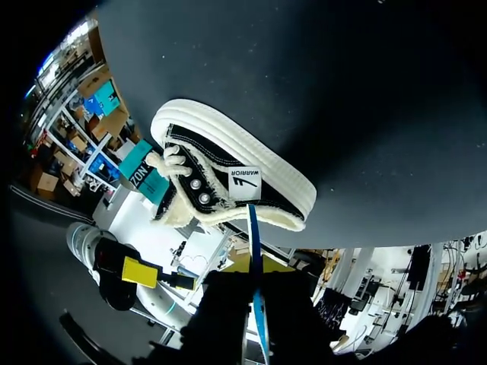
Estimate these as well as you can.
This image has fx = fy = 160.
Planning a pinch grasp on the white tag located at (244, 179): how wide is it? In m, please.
Roughly 0.032 m.
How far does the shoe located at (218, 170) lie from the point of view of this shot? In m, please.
The camera is 0.157 m from the shoe located at (218, 170).
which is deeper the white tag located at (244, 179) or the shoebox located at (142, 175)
The shoebox is more distant.
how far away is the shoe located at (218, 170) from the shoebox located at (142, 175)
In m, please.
~0.422 m
